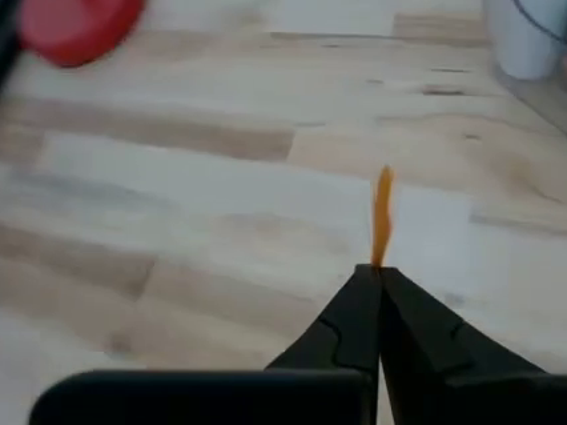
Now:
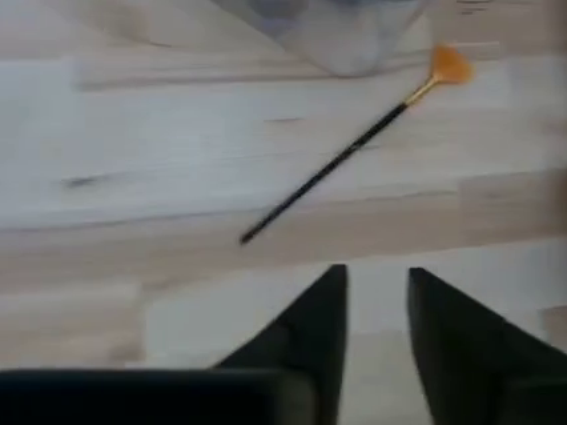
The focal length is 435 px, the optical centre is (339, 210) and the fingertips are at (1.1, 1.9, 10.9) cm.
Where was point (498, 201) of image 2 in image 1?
out of view
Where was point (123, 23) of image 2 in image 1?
[518, 174]
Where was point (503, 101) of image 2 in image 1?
out of view
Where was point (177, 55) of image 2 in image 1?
[565, 211]
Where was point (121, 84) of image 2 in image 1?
[508, 227]
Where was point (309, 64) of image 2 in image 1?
out of view
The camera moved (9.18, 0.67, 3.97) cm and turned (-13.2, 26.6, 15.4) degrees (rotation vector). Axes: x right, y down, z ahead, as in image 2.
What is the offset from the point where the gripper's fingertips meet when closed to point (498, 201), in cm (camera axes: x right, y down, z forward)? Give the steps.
In image 1: out of view, so can't triangulate
Estimated depth ≈ 27.6 cm
Right of the camera = (x − centre x) × depth / focal length = (498 − 339) × 27.6 / 435 = 10.1 cm
Down from the camera = (y − centre y) × depth / focal length = (201 − 210) × 27.6 / 435 = -0.6 cm
From the fingertips = (right, down, depth) − fingertips = (10.1, -0.6, 27.6) − (1.1, 1.9, 10.9) = (9.0, -2.5, 16.7) cm
Between the fingers? no
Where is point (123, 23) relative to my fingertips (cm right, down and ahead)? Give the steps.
In image 1: (518, 174)
Lens distortion: small
Without the rotation = (518, 174) rotated by (13.2, -26.6, -15.4) degrees = (283, 55)
Disparity in x = 283 − 123 = 160 px
Pixels from centre = 283 − 339 = -56 px
Depth = (focal length × move right − pixels from centre × move ahead) / disparity = (435 × 9.18 − (-56) × 3.97) / 160 = (3993.3 − (-222.32)) / 160 = 4215.62 / 160 = 26.3 cm
Right of the camera ≈ -13.2 cm
Down from the camera ≈ -11.5 cm
From the fingertips = (right, down, depth) − fingertips = (-13.2, -11.5, 26.3) − (1.1, 1.9, 10.9) = (-14.3, -13.4, 15.4) cm
Between the fingers? no
